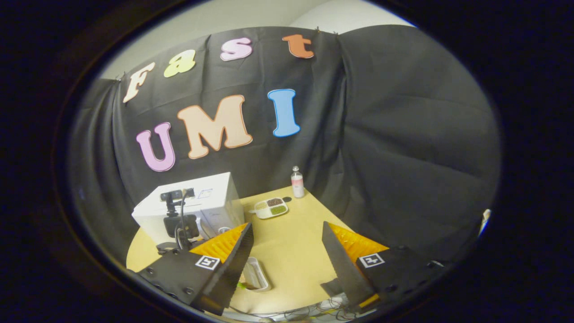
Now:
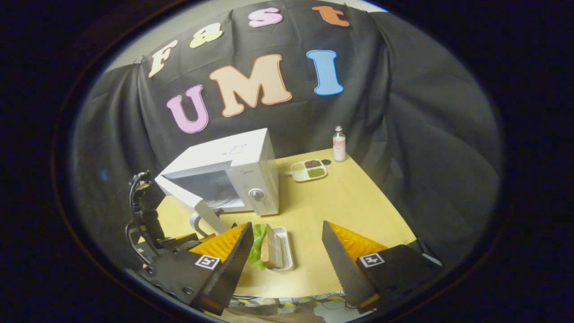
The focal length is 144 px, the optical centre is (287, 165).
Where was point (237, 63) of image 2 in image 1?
[204, 102]
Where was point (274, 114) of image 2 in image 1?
[236, 157]
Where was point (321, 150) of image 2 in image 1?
[281, 188]
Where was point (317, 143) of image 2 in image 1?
[277, 182]
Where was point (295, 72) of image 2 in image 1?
[257, 112]
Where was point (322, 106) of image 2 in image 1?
[280, 147]
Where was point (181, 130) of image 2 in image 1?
[150, 167]
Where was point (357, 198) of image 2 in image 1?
[319, 229]
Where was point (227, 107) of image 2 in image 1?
[193, 149]
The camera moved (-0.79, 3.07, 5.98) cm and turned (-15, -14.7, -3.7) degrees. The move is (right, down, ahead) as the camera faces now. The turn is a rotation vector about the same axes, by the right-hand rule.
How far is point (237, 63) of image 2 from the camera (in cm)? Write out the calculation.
Match in image 1: (204, 102)
Lens distortion: too large to triangulate
Estimated depth ≈ 51.0 cm
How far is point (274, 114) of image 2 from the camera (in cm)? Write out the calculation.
Match in image 1: (236, 157)
Lens distortion: too large to triangulate
Estimated depth ≈ 69.9 cm
